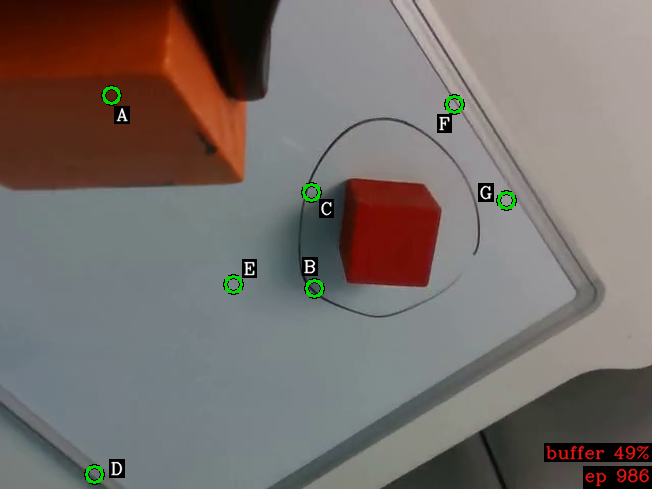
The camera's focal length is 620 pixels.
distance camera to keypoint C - 0.40 m.
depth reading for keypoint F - 0.39 m.
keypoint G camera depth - 0.41 m.
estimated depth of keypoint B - 0.43 m.
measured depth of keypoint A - 0.09 m.
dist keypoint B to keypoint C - 0.07 m.
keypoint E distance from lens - 0.42 m.
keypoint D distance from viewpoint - 0.48 m.
